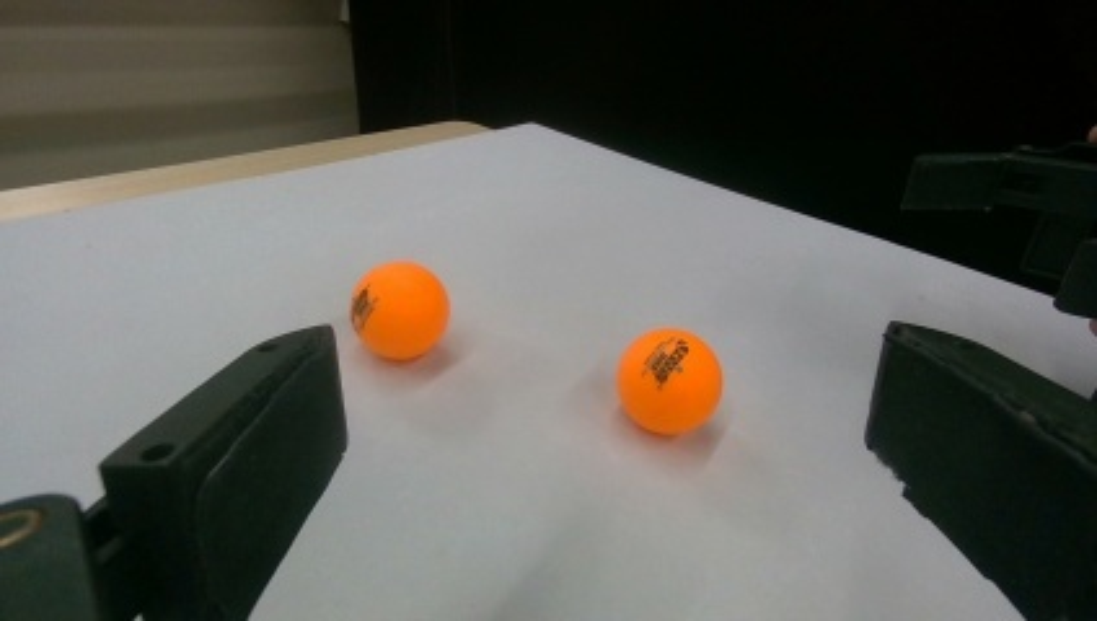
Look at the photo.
1. How much jaw opening does the orange ball at (397, 301) require?
A. 0.076 m
B. 0.037 m
C. 0.156 m
B. 0.037 m
